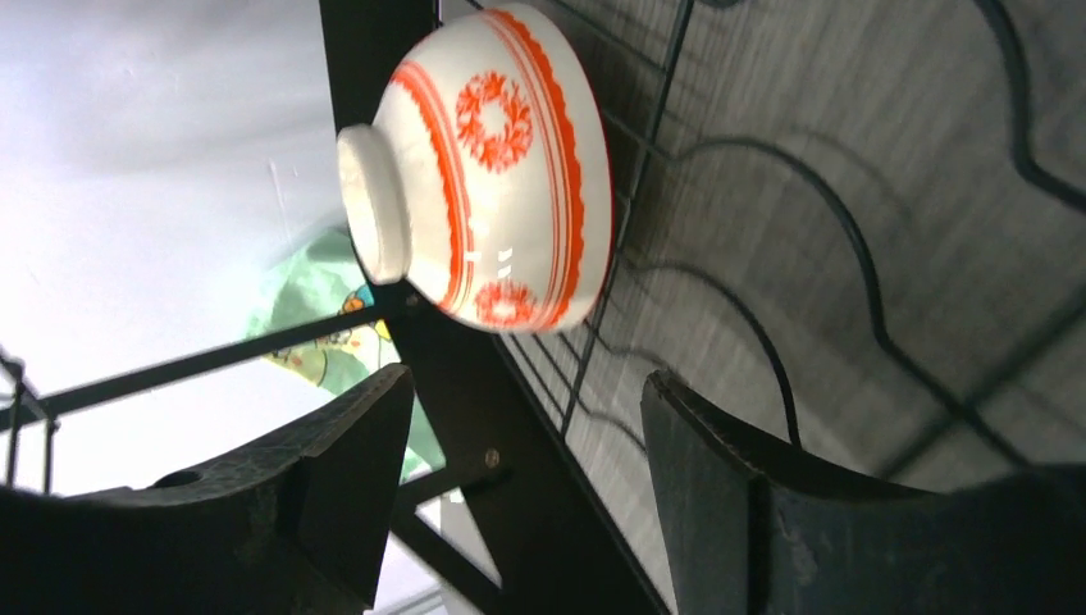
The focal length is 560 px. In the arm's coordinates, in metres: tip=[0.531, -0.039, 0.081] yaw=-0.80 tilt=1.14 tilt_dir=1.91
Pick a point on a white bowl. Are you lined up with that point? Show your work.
White bowl: at (477, 173)
Going straight down, the gripper lands at: (705, 328)
Error right in the image ≈ -0.028 m
Error up in the image ≈ 0.050 m
Image right, in the arm's axes = (cos(yaw), sin(yaw)) = (cos(-0.80), sin(-0.80)) = (0.697, -0.717)
Image up, in the arm's axes = (-sin(yaw), cos(yaw)) = (0.717, 0.697)
Move = error right × image right + error up × image up = -0.028 × (0.697, -0.717) + 0.050 × (0.717, 0.697) = (0.016, 0.055) m
Goal = tip + move = (0.531, -0.039) + (0.016, 0.055) = (0.547, 0.016) m
Distance to move = √(0.016² + 0.055²) = 0.057 m
Lined up (within 0.02 m)? 0.057 ≥ 0.02, so no
